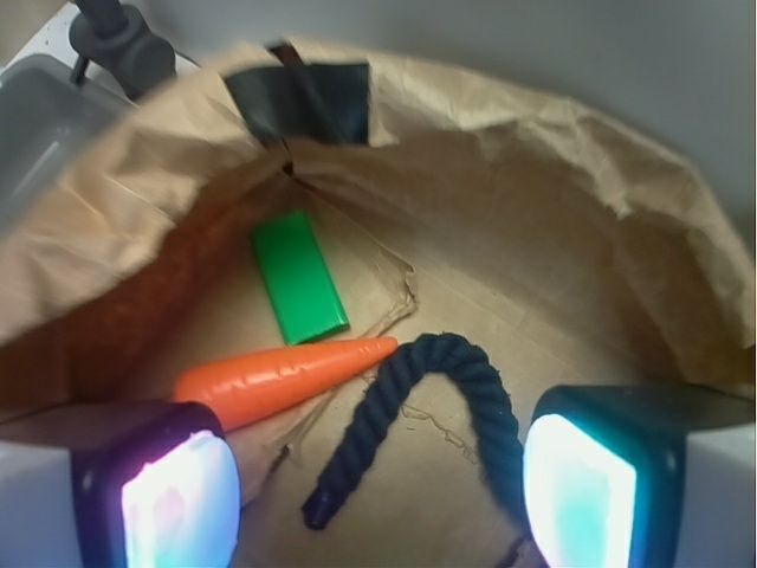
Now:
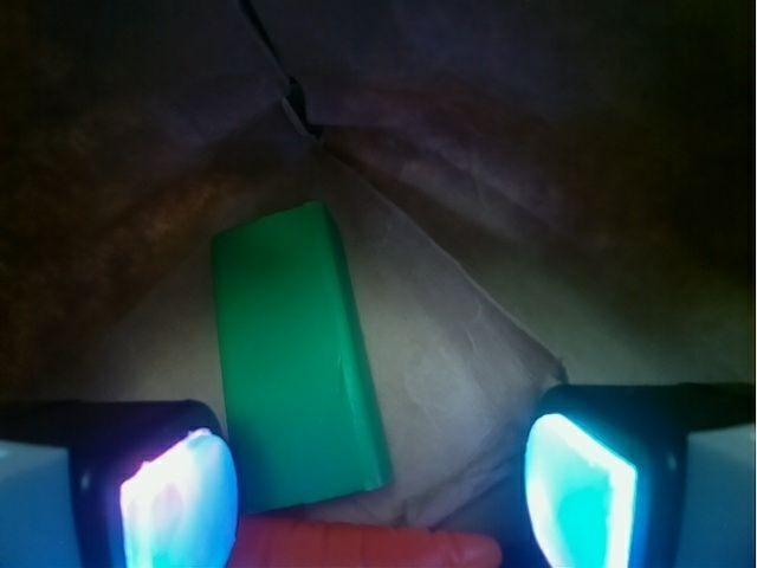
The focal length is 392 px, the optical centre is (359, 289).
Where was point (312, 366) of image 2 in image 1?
[310, 282]
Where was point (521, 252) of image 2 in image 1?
[396, 225]
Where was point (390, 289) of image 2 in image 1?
[338, 248]
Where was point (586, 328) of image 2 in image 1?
[426, 255]
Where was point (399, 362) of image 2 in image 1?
[346, 280]
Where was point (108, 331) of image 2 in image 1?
[195, 286]
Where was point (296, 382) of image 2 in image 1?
[304, 290]
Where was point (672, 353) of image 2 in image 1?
[465, 261]
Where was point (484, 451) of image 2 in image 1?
[388, 312]
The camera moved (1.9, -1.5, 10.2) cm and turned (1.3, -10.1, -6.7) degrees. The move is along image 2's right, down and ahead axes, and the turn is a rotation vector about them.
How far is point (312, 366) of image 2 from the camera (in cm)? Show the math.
In image 1: (310, 282)
Lens distortion: small
Without the rotation = (310, 282) rotated by (-1.3, 10.1, 6.7) degrees = (380, 289)
Parallax in y = 289 - 366 = -77 px
Pixels from centre = 289 - 289 = 0 px
Depth = (focal length * move down - pixels from centre * move ahead) / parallax = (392 * (-1.5) - 0 * 10.2) / (-77) = (-588 - 0) / (-77) = -588 / (-77) = 7.6 cm
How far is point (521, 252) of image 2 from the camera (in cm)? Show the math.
In image 1: (396, 225)
Lens distortion: small
Without the rotation = (396, 225) rotated by (-1.3, 10.1, 6.7) degrees = (474, 241)
Parallax in x = 474 - 521 = -47 px
Pixels from centre = 474 - 359 = 115 px
Depth = (focal length * move right - pixels from centre * move ahead) / parallax = (392 * 1.9 - 115 * 10.2) / (-47) = (744.8 - 1173) / (-47) = -428.2 / (-47) = 9.1 cm
